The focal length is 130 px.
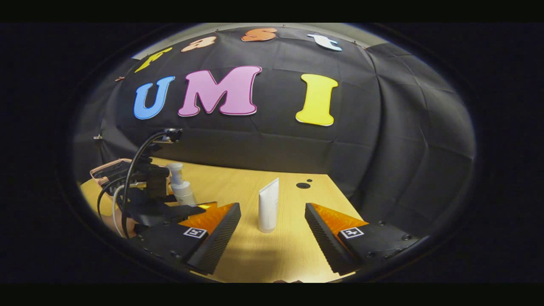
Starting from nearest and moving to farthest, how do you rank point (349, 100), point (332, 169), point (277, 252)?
point (277, 252)
point (349, 100)
point (332, 169)

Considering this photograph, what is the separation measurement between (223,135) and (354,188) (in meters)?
0.835

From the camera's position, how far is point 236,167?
0.616 meters

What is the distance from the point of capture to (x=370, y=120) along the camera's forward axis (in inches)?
18.34

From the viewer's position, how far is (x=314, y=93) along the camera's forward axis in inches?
17.05

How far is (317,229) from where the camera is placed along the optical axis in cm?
9.7

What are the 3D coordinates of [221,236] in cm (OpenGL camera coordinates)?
(-4.0, -6.5, -7.7)

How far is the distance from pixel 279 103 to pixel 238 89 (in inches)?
7.13

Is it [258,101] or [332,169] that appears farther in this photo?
[332,169]

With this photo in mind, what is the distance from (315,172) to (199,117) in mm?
637

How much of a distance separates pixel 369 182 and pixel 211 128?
0.895 meters

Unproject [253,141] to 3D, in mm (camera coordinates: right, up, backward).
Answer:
(-80, 103, -538)

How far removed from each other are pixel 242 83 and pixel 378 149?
0.776 meters

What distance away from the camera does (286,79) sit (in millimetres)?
406

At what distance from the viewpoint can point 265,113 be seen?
0.476 meters

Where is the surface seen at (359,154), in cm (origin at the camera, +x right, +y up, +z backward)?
(46.8, 5.0, -56.5)

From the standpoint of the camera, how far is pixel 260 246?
8.75 inches

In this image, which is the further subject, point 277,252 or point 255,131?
point 255,131

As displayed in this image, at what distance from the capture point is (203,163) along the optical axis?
23.72 inches

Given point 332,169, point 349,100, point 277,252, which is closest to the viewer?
point 277,252

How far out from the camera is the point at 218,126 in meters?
0.497

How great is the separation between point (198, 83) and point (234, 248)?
26.90 inches
